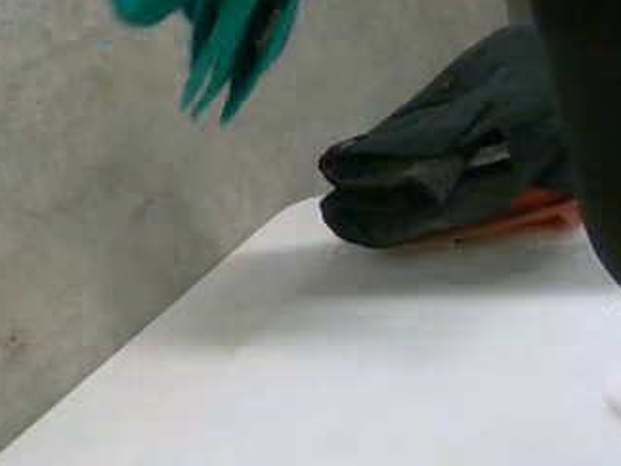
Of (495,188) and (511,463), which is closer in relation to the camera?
(511,463)

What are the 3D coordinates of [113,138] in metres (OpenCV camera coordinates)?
(-0.213, -0.102, 0.792)

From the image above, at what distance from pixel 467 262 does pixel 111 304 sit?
0.36 m

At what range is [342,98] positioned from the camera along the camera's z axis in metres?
1.14

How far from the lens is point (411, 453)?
0.44m

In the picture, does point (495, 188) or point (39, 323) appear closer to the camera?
point (495, 188)

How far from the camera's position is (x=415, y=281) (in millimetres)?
638

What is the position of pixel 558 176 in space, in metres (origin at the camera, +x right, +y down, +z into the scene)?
(0.183, -0.042, 0.575)

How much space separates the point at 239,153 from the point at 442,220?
399 mm

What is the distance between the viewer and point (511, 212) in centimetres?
63.2

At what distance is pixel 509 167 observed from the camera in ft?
1.88

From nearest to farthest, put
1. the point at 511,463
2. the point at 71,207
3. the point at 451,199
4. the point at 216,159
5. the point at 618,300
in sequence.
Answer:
1. the point at 511,463
2. the point at 618,300
3. the point at 451,199
4. the point at 71,207
5. the point at 216,159

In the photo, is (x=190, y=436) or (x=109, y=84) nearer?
(x=190, y=436)

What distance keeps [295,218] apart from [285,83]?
0.21 metres

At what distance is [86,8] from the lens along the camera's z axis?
780 millimetres

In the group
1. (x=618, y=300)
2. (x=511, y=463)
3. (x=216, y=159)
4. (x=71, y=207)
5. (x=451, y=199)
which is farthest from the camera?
(x=216, y=159)

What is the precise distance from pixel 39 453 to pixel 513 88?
487 mm

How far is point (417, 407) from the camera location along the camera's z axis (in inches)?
18.82

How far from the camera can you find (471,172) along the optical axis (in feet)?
1.95

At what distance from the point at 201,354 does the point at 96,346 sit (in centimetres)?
14.1

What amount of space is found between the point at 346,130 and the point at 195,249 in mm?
372

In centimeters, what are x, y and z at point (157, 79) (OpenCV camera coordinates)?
(-17.7, -17.8, 85.1)

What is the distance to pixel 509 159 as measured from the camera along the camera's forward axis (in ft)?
1.86
